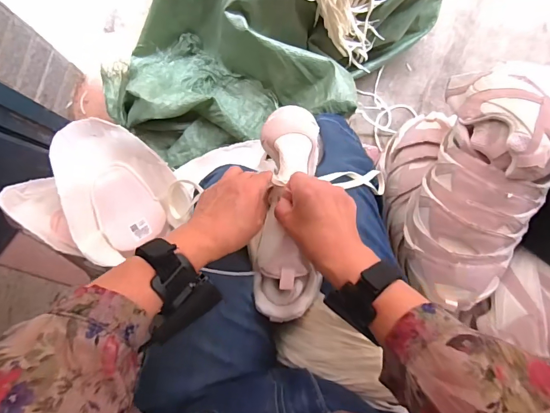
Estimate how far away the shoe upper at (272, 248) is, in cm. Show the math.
Edges: (282, 106), (285, 322)
Actual span ≈ 26.1 cm
Span in the image = √((285 - 282)² + (322 - 106)²) = 216 px
Focal length ≈ 380 px
Distance from the camera = focal length × actual span / span in the image = 380 × 26.1 / 216 = 45.9 cm
